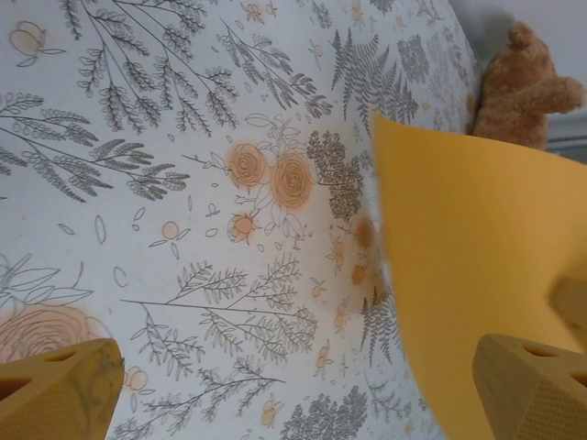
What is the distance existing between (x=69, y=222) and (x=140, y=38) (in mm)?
96

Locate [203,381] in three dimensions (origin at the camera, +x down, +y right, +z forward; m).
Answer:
(0.094, -0.050, 0.209)

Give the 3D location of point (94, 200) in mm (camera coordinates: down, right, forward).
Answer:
(-9, -89, 163)

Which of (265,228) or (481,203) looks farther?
(265,228)

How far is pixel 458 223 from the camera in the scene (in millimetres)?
183

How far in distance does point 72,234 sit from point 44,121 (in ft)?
0.159

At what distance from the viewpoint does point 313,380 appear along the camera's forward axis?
0.928 feet

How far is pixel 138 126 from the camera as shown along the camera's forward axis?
0.580ft

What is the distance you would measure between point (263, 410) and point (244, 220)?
0.131 metres

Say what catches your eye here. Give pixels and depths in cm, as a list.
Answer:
- tan-brown plush toy (523, 86): 49.1 cm

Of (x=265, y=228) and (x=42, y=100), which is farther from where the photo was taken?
(x=265, y=228)

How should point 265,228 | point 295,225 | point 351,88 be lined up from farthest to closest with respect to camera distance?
point 351,88 > point 295,225 > point 265,228

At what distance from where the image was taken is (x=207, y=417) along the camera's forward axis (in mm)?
212

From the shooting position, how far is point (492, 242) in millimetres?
177

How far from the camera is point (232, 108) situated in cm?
21.7

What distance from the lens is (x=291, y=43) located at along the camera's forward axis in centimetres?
25.2

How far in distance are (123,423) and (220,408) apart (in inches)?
2.36

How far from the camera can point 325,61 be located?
28.0cm
